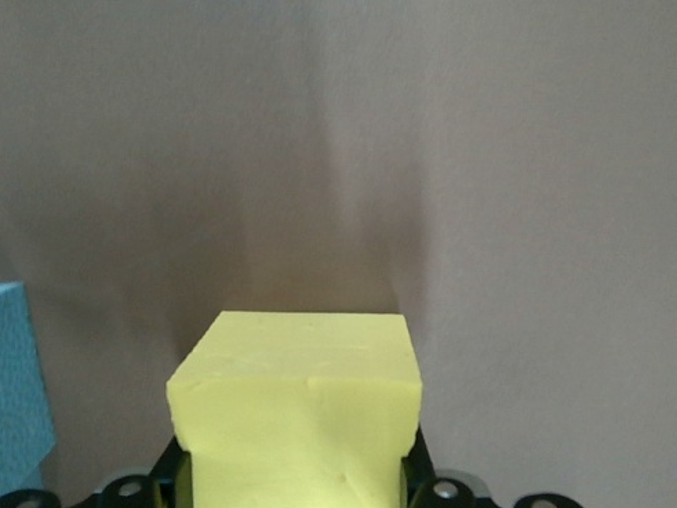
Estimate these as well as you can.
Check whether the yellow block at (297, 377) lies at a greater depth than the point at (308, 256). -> No.
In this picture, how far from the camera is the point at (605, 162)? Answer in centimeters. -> 18.0
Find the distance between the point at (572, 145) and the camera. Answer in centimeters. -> 17.8
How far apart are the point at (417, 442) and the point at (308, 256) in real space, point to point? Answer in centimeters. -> 7.0
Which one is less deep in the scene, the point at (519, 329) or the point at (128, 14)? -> point at (128, 14)
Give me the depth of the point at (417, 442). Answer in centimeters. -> 13.9
